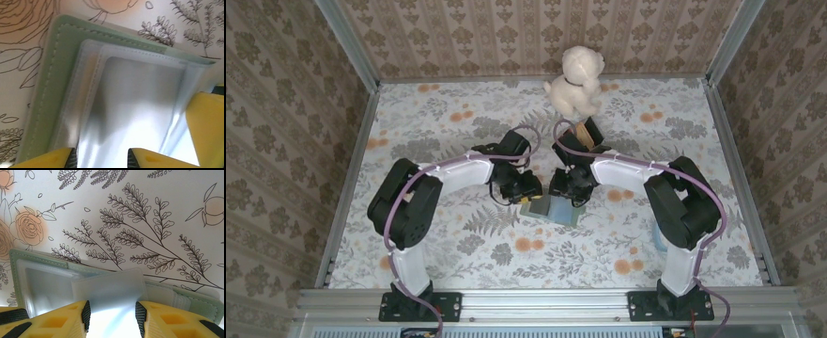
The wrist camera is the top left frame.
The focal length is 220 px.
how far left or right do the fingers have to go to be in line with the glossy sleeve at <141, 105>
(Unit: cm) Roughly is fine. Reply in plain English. The lateral move that lines the hand up with the glossy sleeve at <141, 105> is 2 cm right.
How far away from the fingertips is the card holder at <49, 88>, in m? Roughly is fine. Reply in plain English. The Euclidean distance from the gripper fingertips to the card holder at <49, 88> is 0.04 m.
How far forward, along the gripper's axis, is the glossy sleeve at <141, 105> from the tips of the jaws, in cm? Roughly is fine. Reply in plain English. The gripper's remaining advance to be level with the glossy sleeve at <141, 105> is 2 cm.
